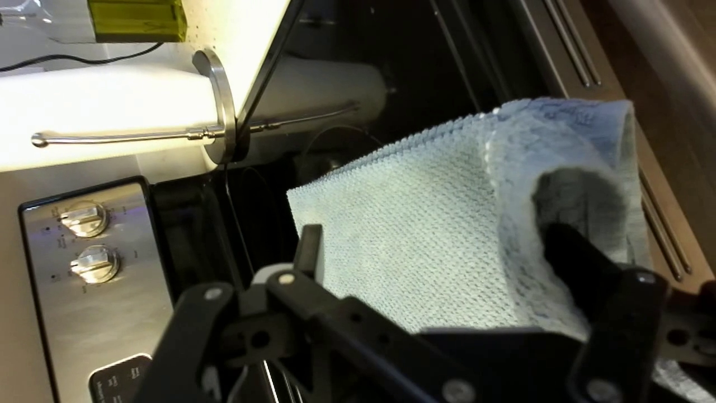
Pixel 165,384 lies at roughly 3 in from the camera.
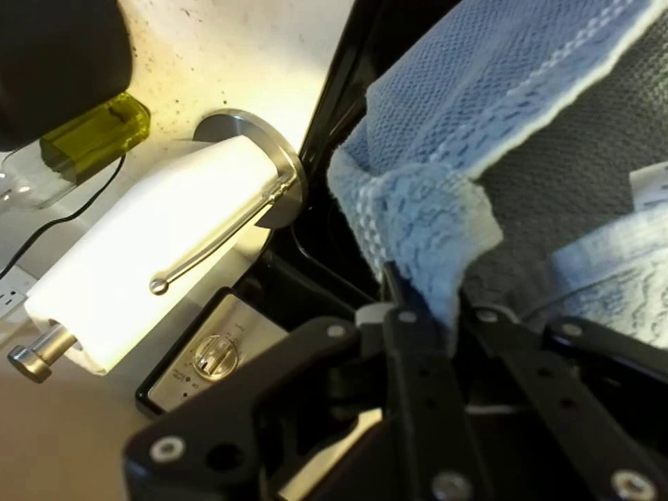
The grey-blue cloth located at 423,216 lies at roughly 6 in from the camera.
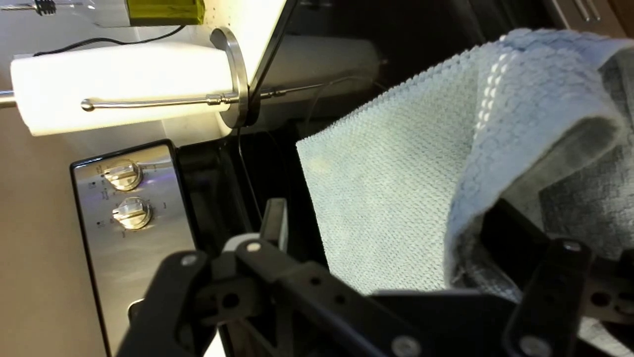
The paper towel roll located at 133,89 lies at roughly 20 in from the camera.
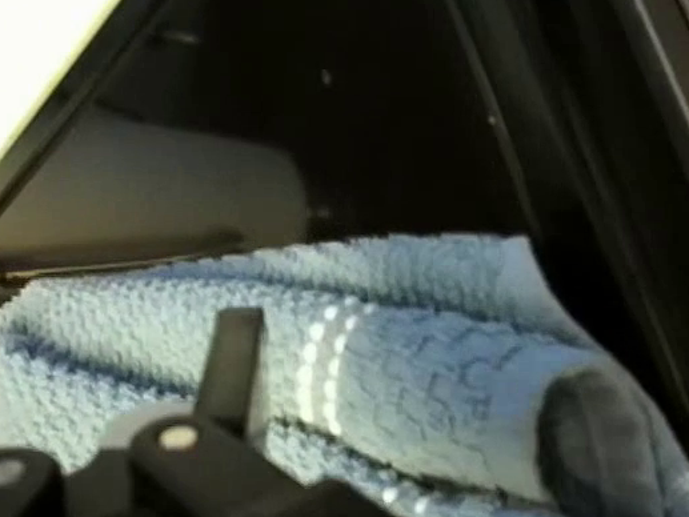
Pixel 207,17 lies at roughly 12 in from the camera.
